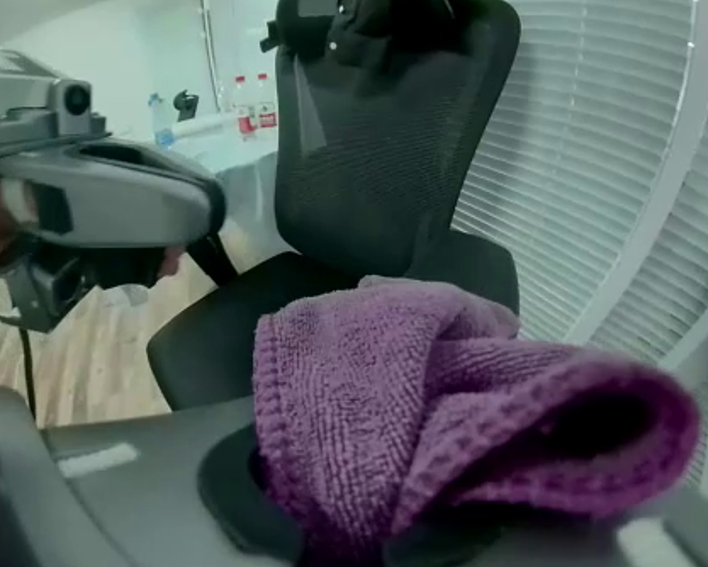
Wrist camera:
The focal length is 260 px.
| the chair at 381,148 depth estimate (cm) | 41.9 |
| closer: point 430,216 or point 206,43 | point 430,216 |
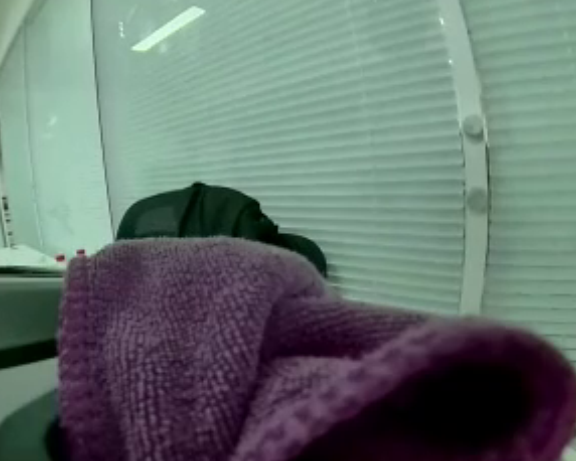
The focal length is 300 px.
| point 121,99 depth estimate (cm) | 85.3 |
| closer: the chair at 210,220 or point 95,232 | chair at 210,220 |
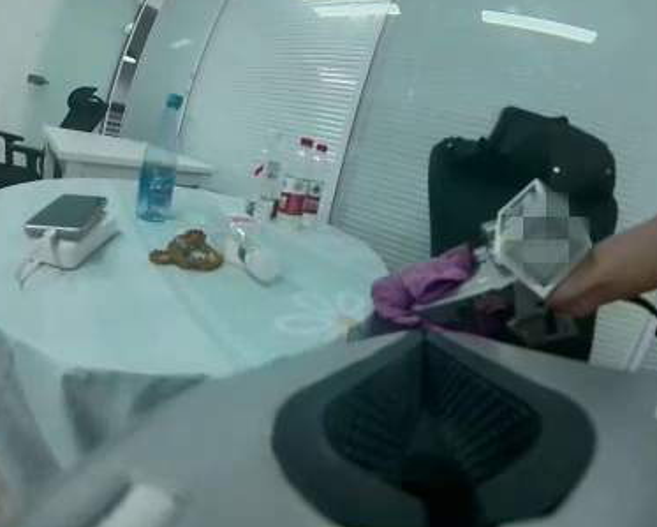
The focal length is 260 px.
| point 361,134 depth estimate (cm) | 81.8 |
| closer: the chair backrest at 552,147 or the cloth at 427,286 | cloth |
